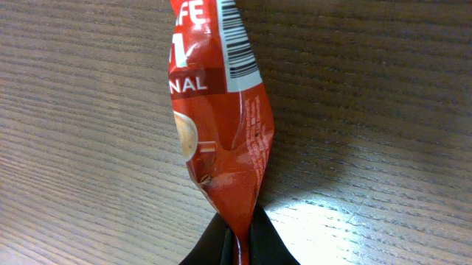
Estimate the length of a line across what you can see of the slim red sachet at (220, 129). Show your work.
True span ~ 2.9 cm
Edge pixels: (179, 139), (273, 117)
Span in pixels = sqrt((273 - 179)**2 + (139 - 117)**2) = 97 px
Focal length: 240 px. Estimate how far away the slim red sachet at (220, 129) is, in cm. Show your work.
Depth = focal length * true span / span in pixels = 240 * 2.9 / 97 = 7.2 cm
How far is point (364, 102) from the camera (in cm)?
7.6
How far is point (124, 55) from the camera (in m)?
0.095
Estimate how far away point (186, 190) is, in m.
0.108
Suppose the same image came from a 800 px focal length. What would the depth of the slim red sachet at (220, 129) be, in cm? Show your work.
Depth = focal length * true span / span in pixels = 800 * 2.9 / 97 = 23.9 cm
